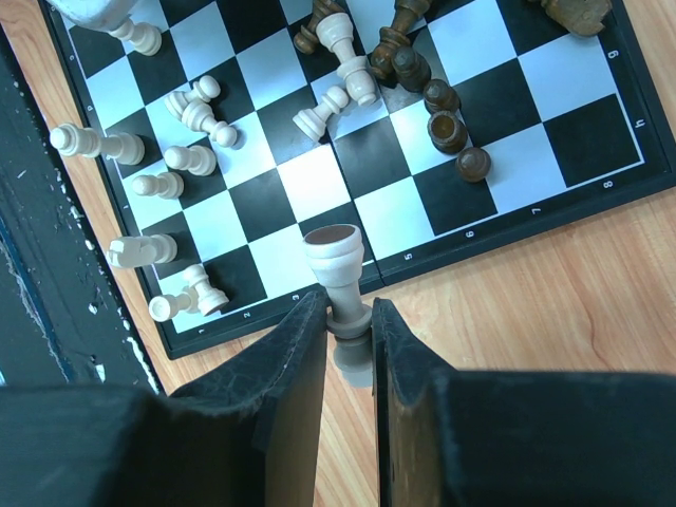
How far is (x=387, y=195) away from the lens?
22.3 cm

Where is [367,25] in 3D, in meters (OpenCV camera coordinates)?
(0.014, -0.110, 0.218)

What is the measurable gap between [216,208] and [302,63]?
90 millimetres

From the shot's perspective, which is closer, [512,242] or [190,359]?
[512,242]

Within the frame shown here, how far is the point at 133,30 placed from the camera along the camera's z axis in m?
0.241

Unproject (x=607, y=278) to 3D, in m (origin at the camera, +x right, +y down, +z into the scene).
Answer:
(0.130, 0.012, 0.208)

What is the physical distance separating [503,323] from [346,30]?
0.162m

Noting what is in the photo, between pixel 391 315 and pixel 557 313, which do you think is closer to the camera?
pixel 391 315

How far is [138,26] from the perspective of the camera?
0.803ft

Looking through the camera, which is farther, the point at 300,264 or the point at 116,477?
the point at 300,264

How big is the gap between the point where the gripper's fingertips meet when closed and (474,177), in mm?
86

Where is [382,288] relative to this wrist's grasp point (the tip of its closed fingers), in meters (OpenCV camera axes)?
(0.021, 0.002, 0.095)

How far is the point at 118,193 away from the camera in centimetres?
27.6

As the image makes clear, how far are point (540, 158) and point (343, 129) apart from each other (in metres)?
0.095

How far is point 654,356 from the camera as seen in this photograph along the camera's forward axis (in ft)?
0.673

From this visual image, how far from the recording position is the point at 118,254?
23.2 centimetres

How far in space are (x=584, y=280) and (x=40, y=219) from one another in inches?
13.45

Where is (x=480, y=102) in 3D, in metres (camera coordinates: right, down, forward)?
(0.066, -0.070, 0.205)

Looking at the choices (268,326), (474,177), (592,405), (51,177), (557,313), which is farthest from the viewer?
(51,177)

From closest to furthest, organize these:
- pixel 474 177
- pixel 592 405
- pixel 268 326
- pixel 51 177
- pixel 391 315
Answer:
pixel 592 405 < pixel 391 315 < pixel 474 177 < pixel 268 326 < pixel 51 177

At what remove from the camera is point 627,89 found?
0.605 feet

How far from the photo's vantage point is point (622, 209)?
0.667 ft

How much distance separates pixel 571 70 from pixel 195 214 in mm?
203

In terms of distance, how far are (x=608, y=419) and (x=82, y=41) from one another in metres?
0.325

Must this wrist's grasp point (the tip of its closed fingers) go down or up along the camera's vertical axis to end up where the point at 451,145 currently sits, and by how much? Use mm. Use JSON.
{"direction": "up", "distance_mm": 63}

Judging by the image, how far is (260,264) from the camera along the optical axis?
9.84 inches

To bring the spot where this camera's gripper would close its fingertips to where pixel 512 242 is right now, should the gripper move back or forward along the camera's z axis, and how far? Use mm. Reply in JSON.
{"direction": "forward", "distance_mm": 58}
